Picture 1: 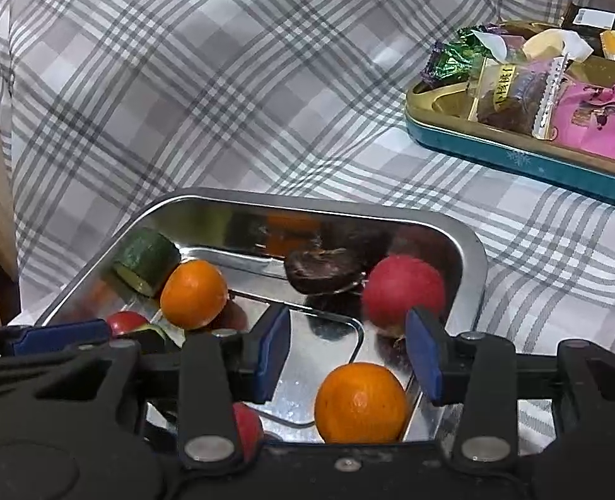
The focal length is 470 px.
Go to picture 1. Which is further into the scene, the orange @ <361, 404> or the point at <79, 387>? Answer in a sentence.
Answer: I'd go with the orange @ <361, 404>.
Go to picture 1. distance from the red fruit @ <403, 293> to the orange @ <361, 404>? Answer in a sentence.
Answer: It's about 60mm.
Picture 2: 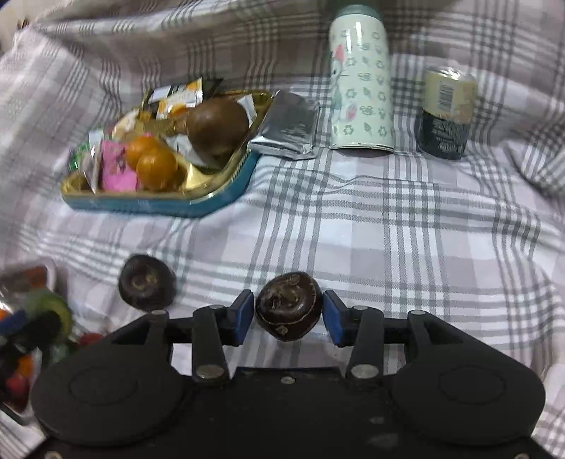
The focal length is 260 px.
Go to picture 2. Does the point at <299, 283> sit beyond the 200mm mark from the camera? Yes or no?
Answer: no
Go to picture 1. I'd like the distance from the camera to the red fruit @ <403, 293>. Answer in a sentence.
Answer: The camera is 215mm from the red fruit @ <403, 293>.
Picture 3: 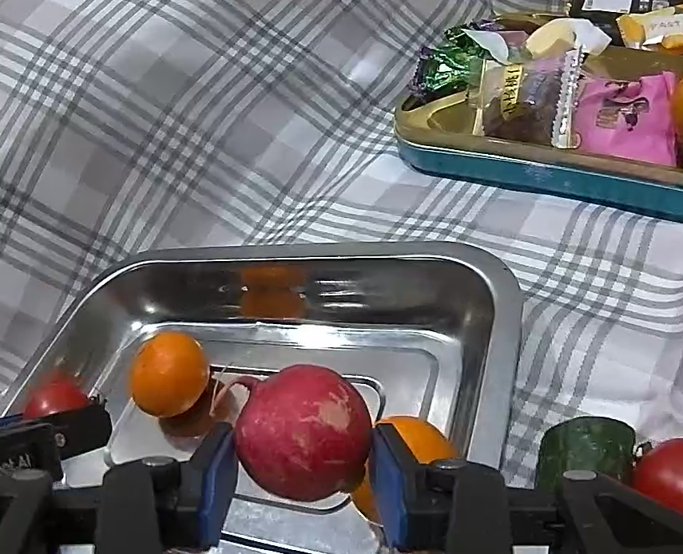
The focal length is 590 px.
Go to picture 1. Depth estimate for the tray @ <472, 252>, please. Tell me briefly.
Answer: Depth: 222mm.
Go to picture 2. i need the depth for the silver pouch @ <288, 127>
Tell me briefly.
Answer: Around 258mm.
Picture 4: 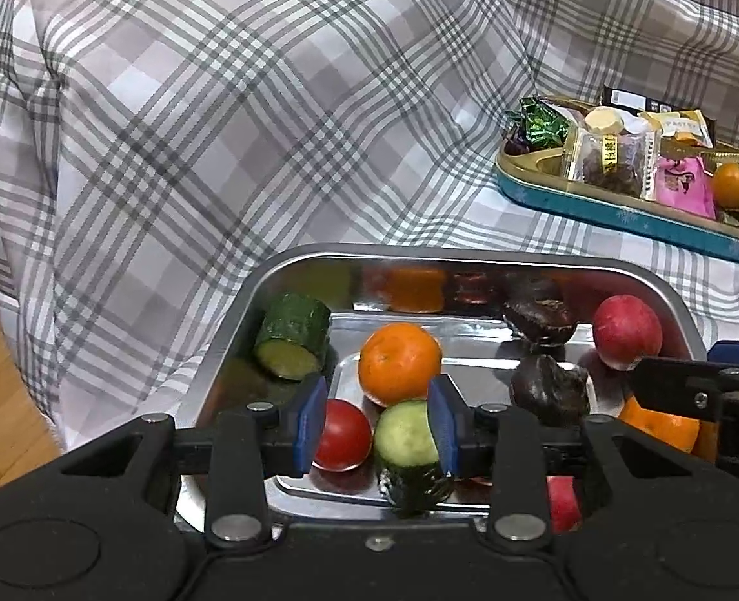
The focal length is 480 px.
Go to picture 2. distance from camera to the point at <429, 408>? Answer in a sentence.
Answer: The depth is 40mm.
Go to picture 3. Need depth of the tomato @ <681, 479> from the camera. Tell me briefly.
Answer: Roughly 165mm from the viewpoint.
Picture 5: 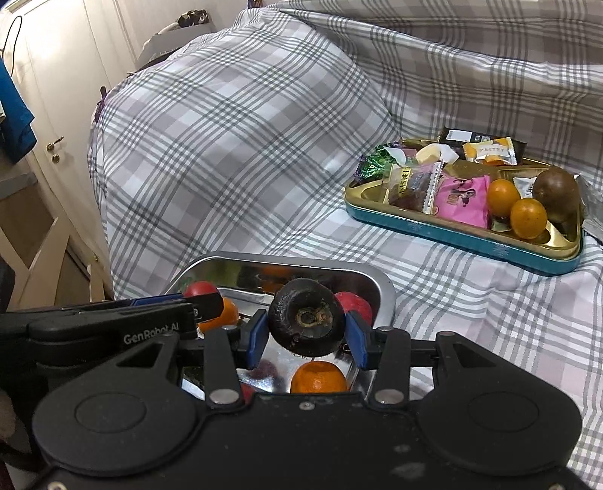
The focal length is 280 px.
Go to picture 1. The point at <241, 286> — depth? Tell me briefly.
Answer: Close to 298mm.
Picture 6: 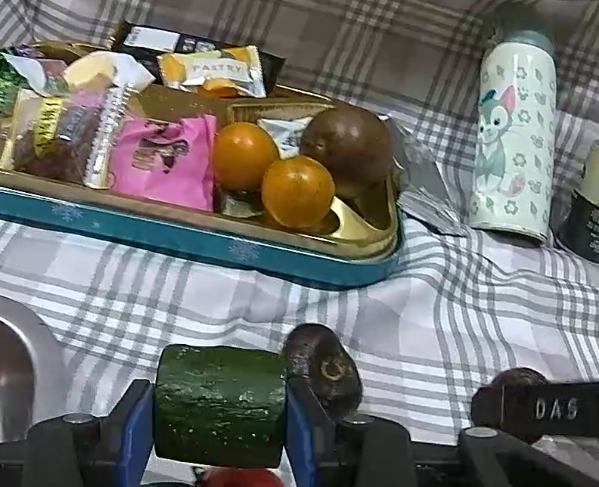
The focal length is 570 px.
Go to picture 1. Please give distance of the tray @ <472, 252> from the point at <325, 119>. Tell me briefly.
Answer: About 211mm, straight-line.
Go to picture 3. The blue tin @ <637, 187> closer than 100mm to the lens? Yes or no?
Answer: no
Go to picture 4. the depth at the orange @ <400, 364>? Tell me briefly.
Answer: About 223mm.
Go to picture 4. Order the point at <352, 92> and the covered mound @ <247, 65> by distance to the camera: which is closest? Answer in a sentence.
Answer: I'd say the covered mound @ <247, 65>.
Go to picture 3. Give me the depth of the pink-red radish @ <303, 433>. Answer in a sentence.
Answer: It's roughly 123mm from the lens.
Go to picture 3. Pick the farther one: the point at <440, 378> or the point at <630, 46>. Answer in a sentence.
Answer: My answer is the point at <630, 46>.
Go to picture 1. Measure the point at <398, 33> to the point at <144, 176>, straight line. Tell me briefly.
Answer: Roughly 262mm in a straight line.
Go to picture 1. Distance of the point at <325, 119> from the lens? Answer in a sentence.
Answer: It's 387mm away.
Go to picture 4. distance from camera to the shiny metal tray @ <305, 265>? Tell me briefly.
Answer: Estimated at 284mm.
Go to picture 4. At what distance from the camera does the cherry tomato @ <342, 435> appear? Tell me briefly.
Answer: About 199mm.
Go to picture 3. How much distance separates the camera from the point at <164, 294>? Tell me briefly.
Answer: Roughly 340mm.
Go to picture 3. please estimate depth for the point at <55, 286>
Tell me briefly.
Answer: Looks like 368mm.
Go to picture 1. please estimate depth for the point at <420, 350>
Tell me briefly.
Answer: 113mm, roughly.
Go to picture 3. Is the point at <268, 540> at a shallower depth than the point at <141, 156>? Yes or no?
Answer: yes
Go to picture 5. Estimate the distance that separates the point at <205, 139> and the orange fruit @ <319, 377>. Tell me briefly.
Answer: Estimated: 319mm.
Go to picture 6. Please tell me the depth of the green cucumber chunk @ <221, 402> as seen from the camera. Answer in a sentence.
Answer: The depth is 135mm.
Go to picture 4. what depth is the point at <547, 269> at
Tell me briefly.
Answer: 266mm, roughly.
